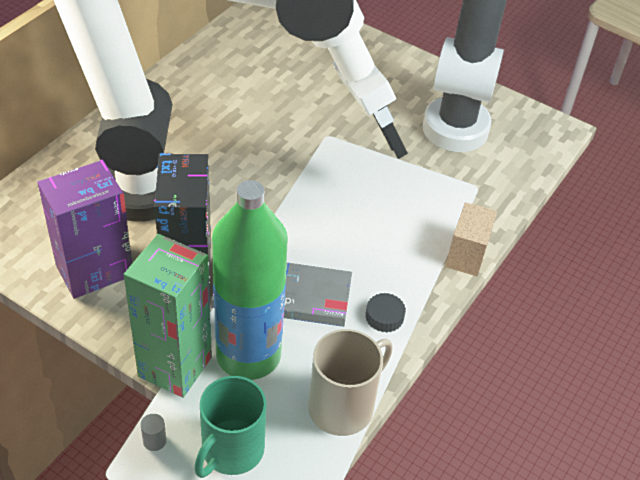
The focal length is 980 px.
**Question:** Let me know whether the box near 87,227 is farther from the camera than 0.8 m.
**Answer:** Yes

**Question:** the depth at the cylinder near 153,432 (metres)?
**Answer:** 1.17

**Question:** If you stretched a string from the cylinder near 153,432 straight to the box near 87,227, how long would it be (metres)?
**Answer:** 0.28

**Question:** What's the distance from my viewpoint to pixel 493,290 (metres)?
**Answer:** 2.44

**Question:** Depth reading at pixel 195,418 (metres)?
**Answer:** 1.24

**Question:** closest to cam between pixel 562,455 and pixel 113,43?
**Answer:** pixel 113,43

**Question:** Assess if pixel 423,57 is at a larger distance from the camera than pixel 579,18.
**Answer:** No

